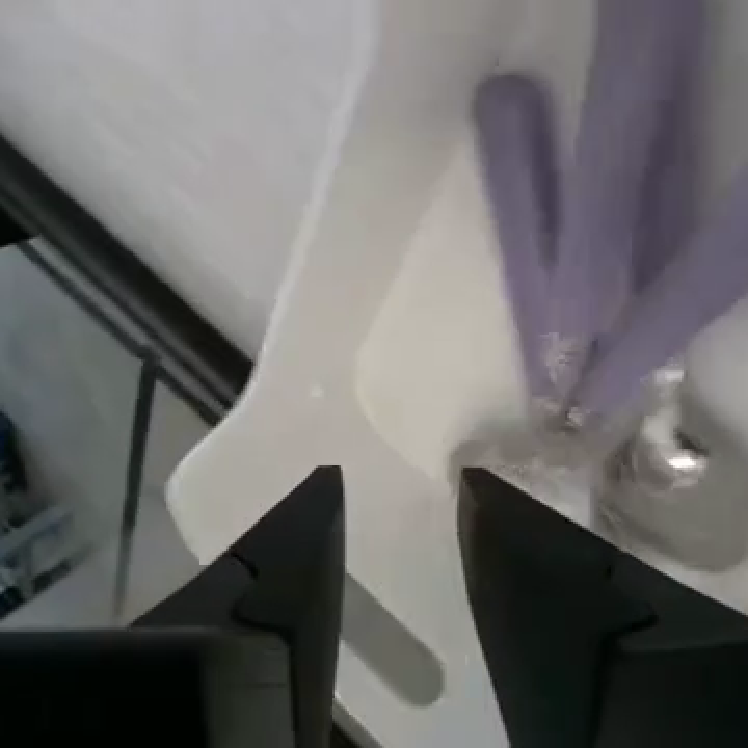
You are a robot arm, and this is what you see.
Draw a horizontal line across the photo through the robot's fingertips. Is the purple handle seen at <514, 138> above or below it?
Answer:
In the photo, the purple handle seen at <514, 138> is above the robot's fingertips.
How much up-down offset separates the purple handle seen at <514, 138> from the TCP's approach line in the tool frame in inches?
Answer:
In the end effector frame, the vertical misalignment between the approach axis and the purple handle seen at <514, 138> is 2.2 inches up.
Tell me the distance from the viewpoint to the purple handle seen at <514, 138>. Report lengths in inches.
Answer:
The range from the camera to the purple handle seen at <514, 138> is 6.3 inches.
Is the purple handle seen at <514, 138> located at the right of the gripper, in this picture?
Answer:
Yes.
